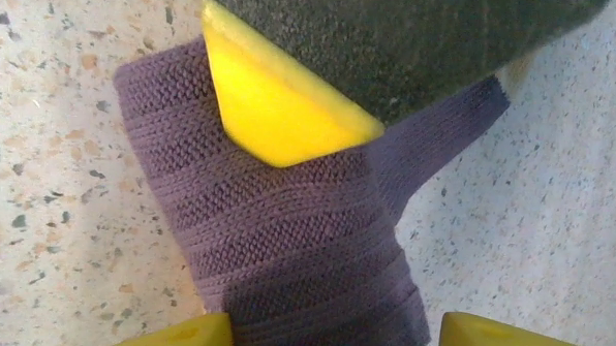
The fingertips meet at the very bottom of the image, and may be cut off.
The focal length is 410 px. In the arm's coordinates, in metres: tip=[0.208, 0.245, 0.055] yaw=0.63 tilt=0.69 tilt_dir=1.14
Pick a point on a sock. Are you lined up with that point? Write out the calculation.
Sock: at (291, 250)
Spot straight below the gripper: (337, 333)
Error right in the picture ~ -0.010 m
Error up in the picture ~ 0.021 m
Picture right, in the arm's axes = (cos(yaw), sin(yaw)) = (cos(0.63), sin(0.63)) = (0.808, 0.589)
Picture up, in the arm's axes = (-sin(yaw), cos(yaw)) = (-0.589, 0.808)
Move = error right * picture right + error up * picture up = -0.010 * (0.808, 0.589) + 0.021 * (-0.589, 0.808) = (-0.020, 0.011) m
Target = tip + move = (0.208, 0.245) + (-0.020, 0.011) = (0.188, 0.256) m
Distance to move = sqrt((-0.020)**2 + 0.011**2) = 0.023 m
Lined up (within 0.02 m)? 0.023 >= 0.02, so no
